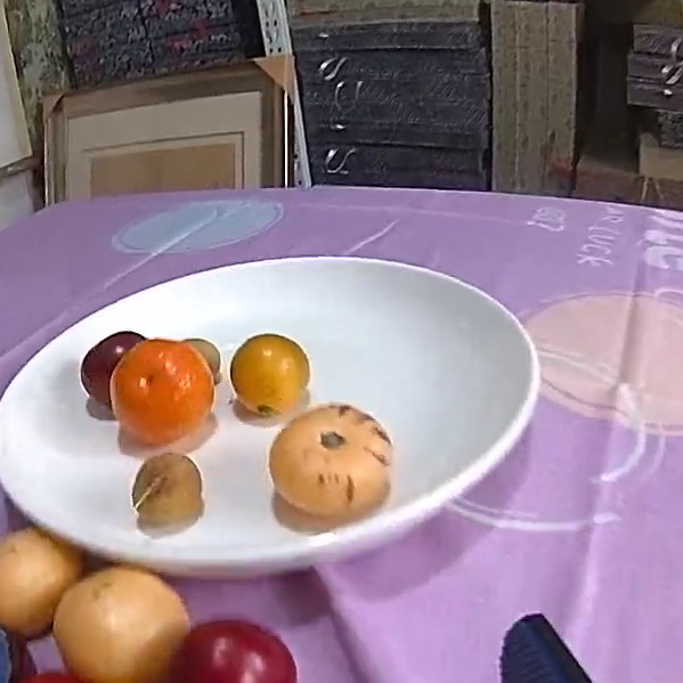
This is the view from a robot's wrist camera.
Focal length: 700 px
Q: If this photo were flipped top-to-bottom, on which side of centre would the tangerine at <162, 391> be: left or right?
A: left
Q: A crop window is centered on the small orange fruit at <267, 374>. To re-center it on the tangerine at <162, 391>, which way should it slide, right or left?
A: left
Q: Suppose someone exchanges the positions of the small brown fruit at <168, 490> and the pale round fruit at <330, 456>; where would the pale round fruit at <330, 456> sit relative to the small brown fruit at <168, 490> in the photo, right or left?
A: left
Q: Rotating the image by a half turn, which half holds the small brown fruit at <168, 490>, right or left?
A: right
